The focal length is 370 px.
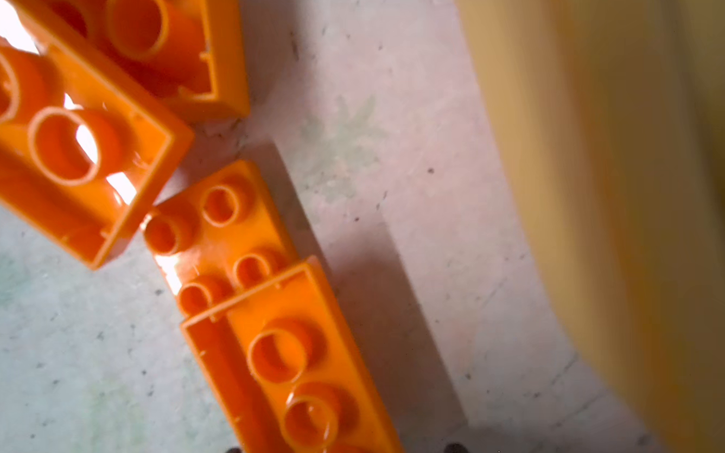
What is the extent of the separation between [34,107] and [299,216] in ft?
0.19

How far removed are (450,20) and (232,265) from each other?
0.07 metres

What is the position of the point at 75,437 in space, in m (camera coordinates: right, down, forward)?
(-0.091, 0.062, 0.106)

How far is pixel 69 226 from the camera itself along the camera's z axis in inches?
2.72

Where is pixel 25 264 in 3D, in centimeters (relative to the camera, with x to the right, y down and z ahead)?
(-9.9, 1.1, 10.0)

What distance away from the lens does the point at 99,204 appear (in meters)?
0.07

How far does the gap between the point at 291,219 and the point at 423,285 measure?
0.04m

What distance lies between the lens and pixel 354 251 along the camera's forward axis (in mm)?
97

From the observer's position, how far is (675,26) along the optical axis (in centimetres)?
8.8

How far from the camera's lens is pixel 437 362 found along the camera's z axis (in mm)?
99

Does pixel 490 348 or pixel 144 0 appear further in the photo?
pixel 490 348

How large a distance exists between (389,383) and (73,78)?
0.317 feet

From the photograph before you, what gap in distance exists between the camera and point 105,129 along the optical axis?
0.218ft

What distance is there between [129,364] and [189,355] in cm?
1.9

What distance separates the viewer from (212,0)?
74mm

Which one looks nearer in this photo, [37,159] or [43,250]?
[37,159]

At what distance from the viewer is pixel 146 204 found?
0.232 ft

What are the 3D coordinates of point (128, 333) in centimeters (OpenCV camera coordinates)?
(-6.9, 3.0, 10.2)

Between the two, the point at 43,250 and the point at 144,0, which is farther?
the point at 43,250

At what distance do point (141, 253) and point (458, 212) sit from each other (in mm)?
87

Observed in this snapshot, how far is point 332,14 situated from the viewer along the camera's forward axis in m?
0.09
